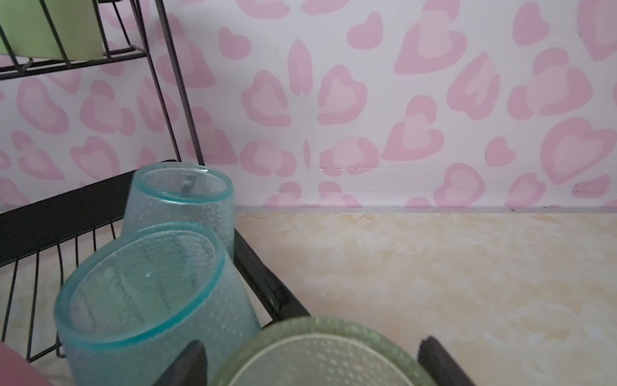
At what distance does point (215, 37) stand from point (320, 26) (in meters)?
0.118

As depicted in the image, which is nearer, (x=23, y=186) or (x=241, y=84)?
(x=241, y=84)

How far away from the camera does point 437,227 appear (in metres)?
0.333

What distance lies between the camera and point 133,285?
4.32 inches

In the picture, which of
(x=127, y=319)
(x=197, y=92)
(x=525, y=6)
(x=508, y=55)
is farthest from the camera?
(x=197, y=92)

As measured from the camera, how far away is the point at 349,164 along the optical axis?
0.382 meters

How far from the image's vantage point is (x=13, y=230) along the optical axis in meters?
0.304

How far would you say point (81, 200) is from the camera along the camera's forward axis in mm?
330

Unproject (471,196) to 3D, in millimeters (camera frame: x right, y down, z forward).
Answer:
(207, 4, 380)

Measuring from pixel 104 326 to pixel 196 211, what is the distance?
0.076 m

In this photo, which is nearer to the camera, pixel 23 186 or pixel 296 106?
pixel 296 106

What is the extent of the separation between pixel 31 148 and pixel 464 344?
0.585 metres

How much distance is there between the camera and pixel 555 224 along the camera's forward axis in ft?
1.049

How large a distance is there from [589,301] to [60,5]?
1.355 ft

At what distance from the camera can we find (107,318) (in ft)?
0.326

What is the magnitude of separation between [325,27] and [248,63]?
0.307 feet

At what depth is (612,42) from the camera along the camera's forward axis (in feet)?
0.933

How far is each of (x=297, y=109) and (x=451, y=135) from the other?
0.182 metres

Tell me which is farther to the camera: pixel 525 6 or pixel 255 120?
pixel 255 120

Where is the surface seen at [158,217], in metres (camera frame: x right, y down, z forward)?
(-0.079, 0.012, 0.157)

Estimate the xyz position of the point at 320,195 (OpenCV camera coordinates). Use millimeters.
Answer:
(17, 4, 409)

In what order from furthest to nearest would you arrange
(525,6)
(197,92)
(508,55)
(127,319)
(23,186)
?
(23,186), (197,92), (508,55), (525,6), (127,319)

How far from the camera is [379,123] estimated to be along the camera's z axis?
0.352 metres
